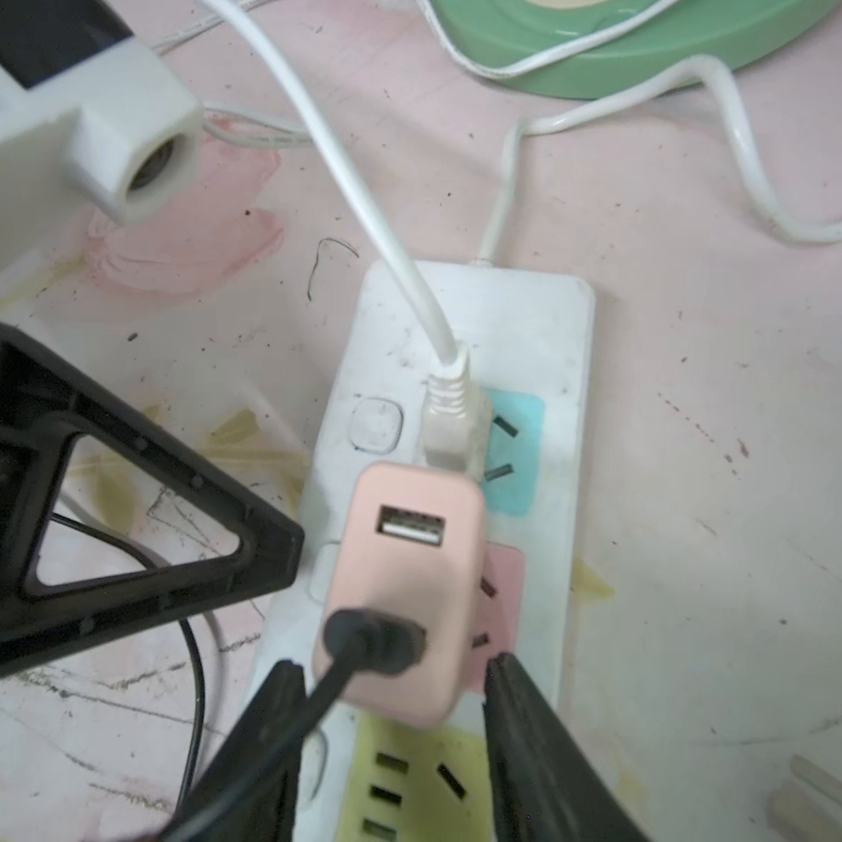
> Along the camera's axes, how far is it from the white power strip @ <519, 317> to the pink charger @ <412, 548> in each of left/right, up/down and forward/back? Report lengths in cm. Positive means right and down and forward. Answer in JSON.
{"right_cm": -3.8, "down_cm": 5.3, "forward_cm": -6.4}
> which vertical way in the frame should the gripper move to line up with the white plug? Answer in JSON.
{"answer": "up"}
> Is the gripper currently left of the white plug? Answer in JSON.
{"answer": true}
